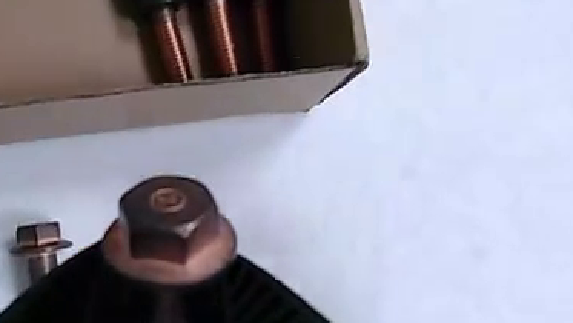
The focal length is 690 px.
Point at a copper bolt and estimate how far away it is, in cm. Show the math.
Pixel: (39, 242)
Edge pixels: (24, 257), (60, 233)
Span in pixels = sqrt((60 - 24)^2 + (257 - 233)^2) = 43 px
Real span ≈ 1.5 cm
Distance = focal length * real span / span in pixels = 690 * 1.5 / 43 = 24.1 cm
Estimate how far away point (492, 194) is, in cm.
28.3
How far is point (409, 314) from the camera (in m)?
0.266
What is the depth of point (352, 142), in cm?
27.9
